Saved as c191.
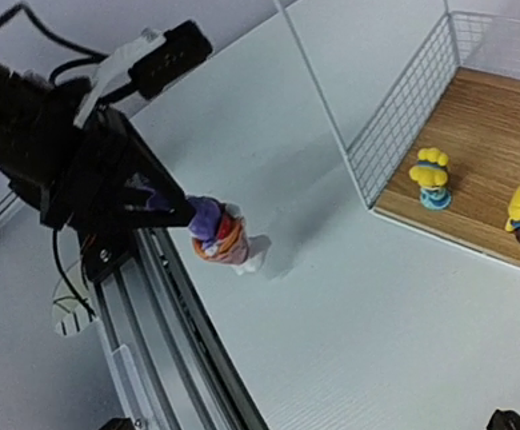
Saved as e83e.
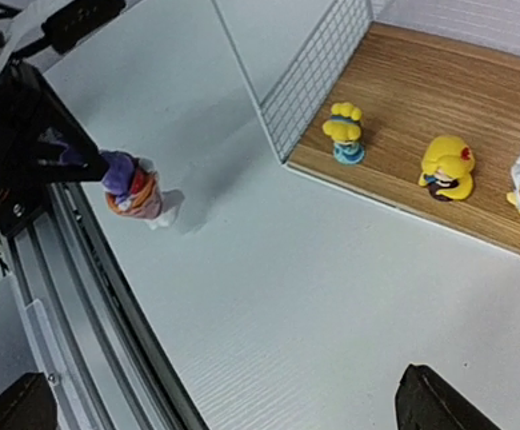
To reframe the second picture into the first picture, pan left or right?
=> left
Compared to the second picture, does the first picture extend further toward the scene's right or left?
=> left
